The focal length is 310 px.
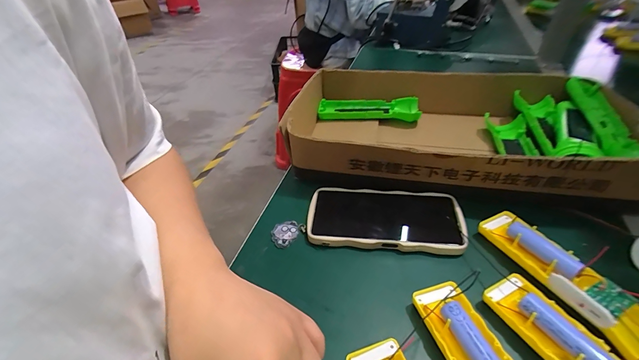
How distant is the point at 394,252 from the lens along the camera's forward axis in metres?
0.330

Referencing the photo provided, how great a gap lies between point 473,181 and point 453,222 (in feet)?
0.181

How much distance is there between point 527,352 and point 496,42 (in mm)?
646

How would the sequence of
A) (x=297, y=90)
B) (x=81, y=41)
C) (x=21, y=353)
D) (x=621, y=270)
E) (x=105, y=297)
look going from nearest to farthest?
(x=21, y=353) < (x=105, y=297) < (x=81, y=41) < (x=621, y=270) < (x=297, y=90)

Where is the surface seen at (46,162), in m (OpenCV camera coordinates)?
(-0.118, -0.008, 0.136)

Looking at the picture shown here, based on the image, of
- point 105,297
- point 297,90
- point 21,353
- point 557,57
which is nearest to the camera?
point 21,353

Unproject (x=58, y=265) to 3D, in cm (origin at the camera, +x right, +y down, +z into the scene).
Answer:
(-11.0, 3.6, 13.2)

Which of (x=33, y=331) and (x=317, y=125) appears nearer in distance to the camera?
(x=33, y=331)

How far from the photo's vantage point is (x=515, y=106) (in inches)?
18.19

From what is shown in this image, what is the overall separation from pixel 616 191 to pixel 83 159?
458 millimetres

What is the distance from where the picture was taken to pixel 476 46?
2.370ft

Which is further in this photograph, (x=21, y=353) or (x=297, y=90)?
(x=297, y=90)

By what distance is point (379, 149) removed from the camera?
34.8 centimetres

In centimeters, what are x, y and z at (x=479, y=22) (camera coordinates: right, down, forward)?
(38.4, -37.8, 75.4)

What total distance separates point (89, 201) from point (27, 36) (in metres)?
0.078

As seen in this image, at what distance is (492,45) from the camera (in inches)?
27.22

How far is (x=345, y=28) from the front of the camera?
1.172 meters

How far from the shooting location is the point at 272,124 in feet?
6.404

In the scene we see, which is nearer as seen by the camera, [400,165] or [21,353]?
[21,353]

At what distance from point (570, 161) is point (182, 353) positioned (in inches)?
14.37

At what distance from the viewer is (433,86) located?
0.504 metres

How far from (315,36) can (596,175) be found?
1176mm

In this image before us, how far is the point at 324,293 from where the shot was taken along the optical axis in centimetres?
30.3
